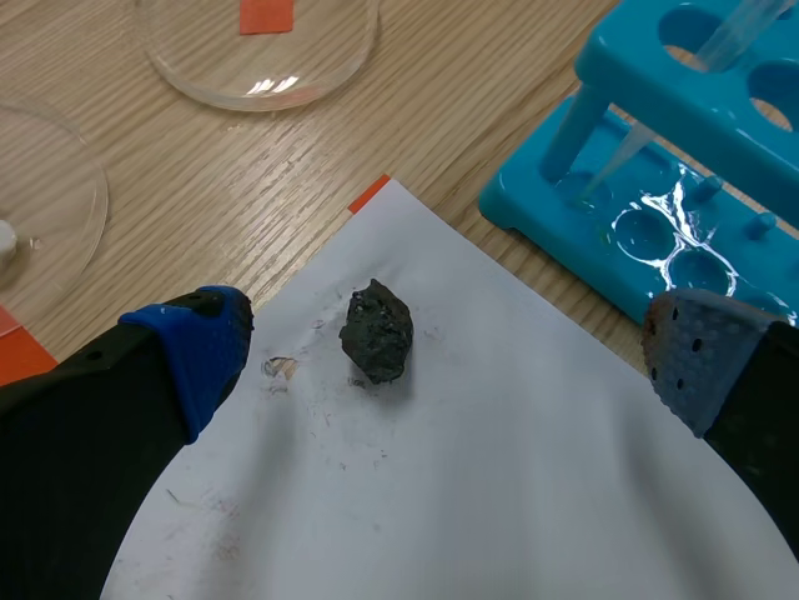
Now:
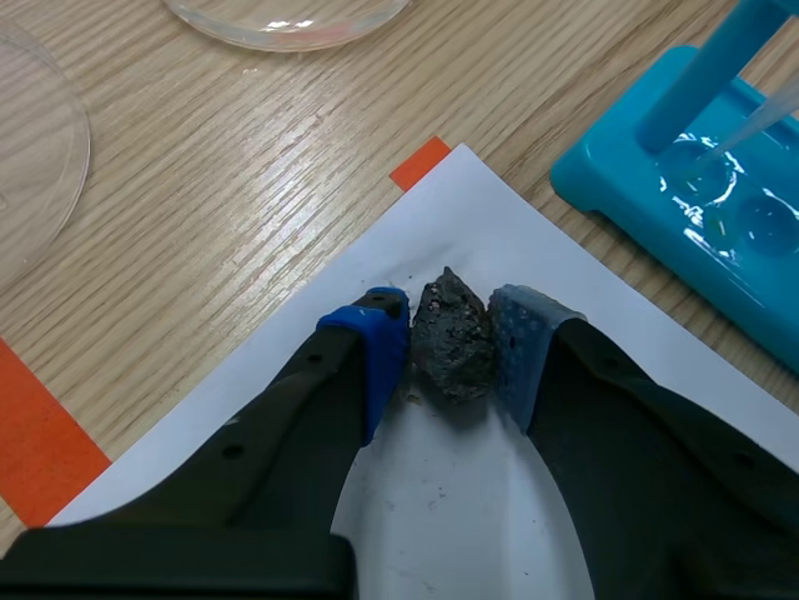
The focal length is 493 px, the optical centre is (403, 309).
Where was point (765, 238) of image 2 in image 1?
[642, 243]
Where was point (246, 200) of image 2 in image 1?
[234, 233]
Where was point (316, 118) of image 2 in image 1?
[288, 164]
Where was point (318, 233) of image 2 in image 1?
[293, 256]
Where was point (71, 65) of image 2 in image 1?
[90, 131]
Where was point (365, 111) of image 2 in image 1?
[327, 157]
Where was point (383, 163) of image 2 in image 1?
[343, 197]
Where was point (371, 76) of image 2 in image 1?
[332, 128]
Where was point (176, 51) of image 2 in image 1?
[173, 115]
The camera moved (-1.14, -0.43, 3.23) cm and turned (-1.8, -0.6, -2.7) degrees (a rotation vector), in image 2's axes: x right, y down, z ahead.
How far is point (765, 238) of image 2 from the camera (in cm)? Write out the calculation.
In image 1: (642, 243)
Lens distortion: small
Corrected for the turn = (642, 243) rotated by (1.8, 0.6, 2.7) degrees = (653, 238)
Parallax in x = 653 − 765 = -112 px
Pixels from centre = 653 − 403 = 250 px
Depth = (focal length × move right − pixels from centre × move ahead) ÷ parallax = (493 × (-1.14) − 250 × 3.23) ÷ (-112) = (-562.02 − 807.5) ÷ (-112) = -1369.52 ÷ (-112) = 12.2 cm
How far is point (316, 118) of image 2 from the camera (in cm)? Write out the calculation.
In image 1: (288, 164)
Lens distortion: small
Corrected for the turn = (288, 164) rotated by (1.8, 0.6, 2.7) degrees = (300, 142)
Parallax in y = 142 − 118 = 24 px
Pixels from centre = 142 − 309 = -167 px
Depth = (focal length × move down − pixels from centre × move ahead) ÷ parallax = (493 × (-0.43) − (-167) × 3.23) ÷ 24 = (-211.99 − (-539.41)) ÷ 24 = 327.42 ÷ 24 = 13.6 cm
